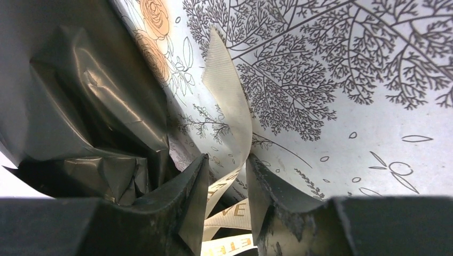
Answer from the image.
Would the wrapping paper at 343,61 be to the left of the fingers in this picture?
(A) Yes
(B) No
(B) No
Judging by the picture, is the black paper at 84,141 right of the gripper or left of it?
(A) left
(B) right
(A) left
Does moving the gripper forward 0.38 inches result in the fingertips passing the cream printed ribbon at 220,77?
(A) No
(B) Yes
(A) No
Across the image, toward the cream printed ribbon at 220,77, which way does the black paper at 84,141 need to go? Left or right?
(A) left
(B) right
(B) right
